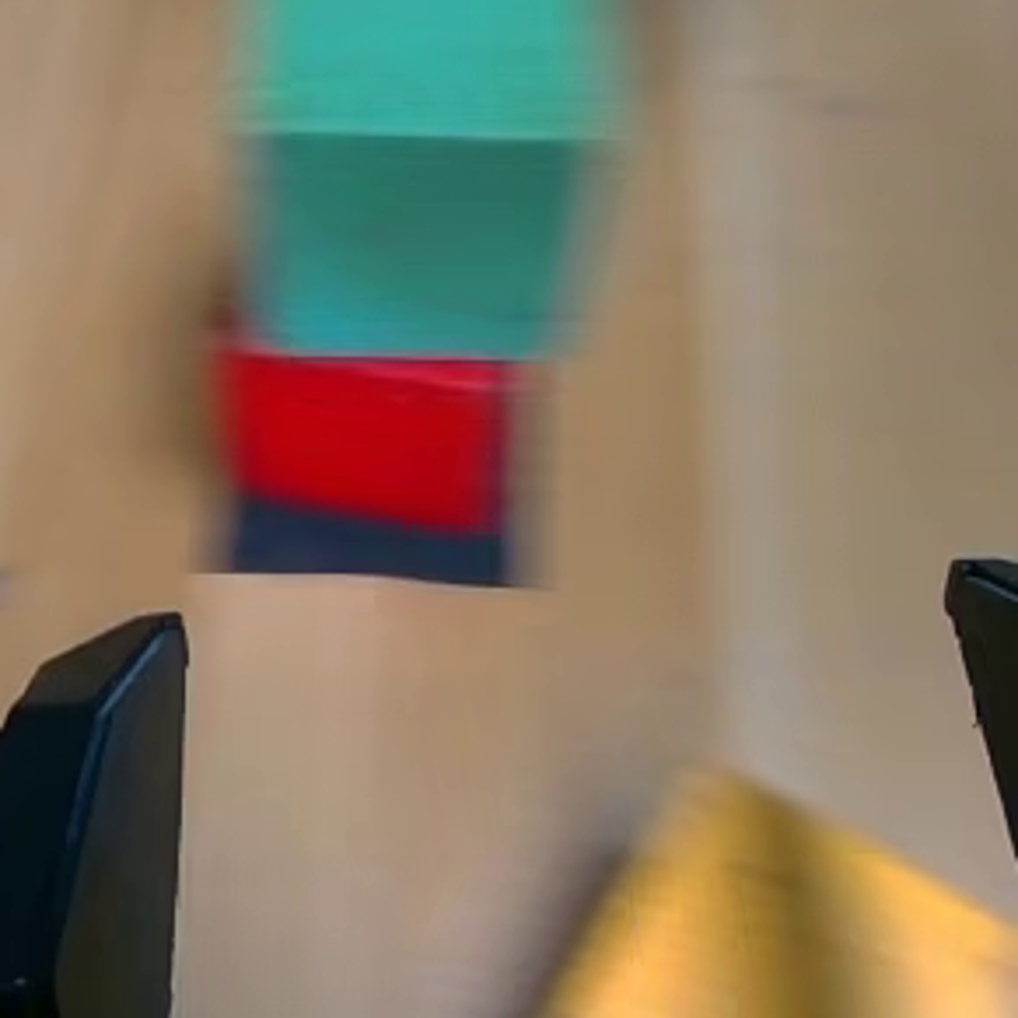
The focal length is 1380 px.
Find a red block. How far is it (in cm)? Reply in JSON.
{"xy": [351, 435], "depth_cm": 19.7}
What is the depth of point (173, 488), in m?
0.218
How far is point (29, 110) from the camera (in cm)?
25.3
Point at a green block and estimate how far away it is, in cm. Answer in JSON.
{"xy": [428, 92], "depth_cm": 15.3}
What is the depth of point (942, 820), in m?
0.193
